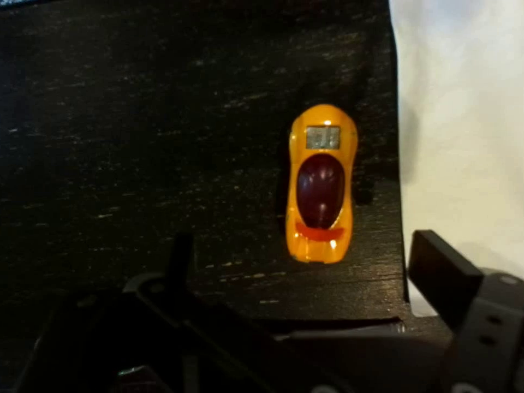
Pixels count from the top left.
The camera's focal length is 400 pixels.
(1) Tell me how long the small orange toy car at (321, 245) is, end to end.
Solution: approx. 0.071 meters
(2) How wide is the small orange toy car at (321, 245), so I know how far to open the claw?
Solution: approx. 0.028 meters
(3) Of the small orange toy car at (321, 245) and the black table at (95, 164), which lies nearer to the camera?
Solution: the small orange toy car
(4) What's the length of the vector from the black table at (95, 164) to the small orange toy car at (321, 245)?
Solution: approx. 0.122 meters
